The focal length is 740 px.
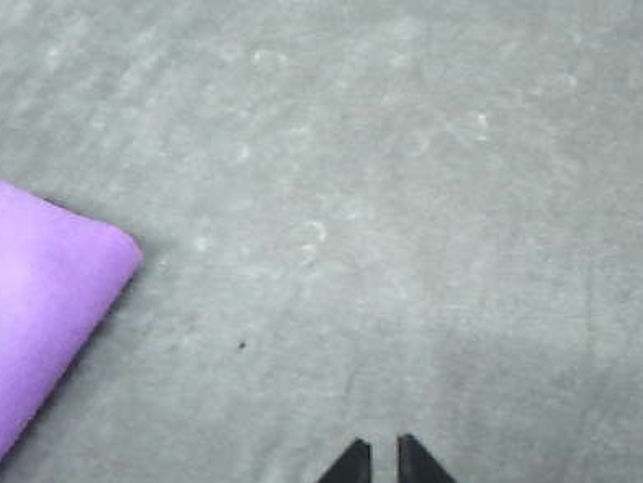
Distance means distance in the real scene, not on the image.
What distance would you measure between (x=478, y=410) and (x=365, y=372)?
0.043 m

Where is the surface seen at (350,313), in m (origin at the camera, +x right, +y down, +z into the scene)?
(0.011, 0.028, 0.283)

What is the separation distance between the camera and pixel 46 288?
0.926 ft

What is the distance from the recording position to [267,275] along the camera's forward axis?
0.303m

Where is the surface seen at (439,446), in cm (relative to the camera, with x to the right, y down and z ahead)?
(3.9, 6.9, 24.3)

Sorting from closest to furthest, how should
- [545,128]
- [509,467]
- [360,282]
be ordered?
[509,467] < [360,282] < [545,128]

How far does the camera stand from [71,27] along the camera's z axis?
442 mm

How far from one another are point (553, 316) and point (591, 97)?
112mm

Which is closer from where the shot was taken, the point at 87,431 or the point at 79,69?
the point at 87,431

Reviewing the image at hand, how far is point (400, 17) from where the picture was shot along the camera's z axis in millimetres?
381

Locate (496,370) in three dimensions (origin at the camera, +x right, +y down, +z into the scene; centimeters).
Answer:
(6.2, 4.5, 25.4)

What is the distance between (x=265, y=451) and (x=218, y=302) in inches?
2.72

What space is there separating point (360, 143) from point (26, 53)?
8.50 inches

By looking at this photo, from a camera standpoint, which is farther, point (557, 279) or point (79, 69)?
point (79, 69)

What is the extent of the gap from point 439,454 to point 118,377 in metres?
0.129

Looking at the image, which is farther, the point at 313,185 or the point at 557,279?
the point at 313,185

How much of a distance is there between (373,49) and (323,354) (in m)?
0.169

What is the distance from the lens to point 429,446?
0.244 metres

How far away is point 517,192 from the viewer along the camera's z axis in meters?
0.299

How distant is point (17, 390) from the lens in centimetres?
27.3

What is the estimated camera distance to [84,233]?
291mm

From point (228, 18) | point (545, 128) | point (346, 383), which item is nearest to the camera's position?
point (346, 383)

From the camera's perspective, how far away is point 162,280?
0.315 metres
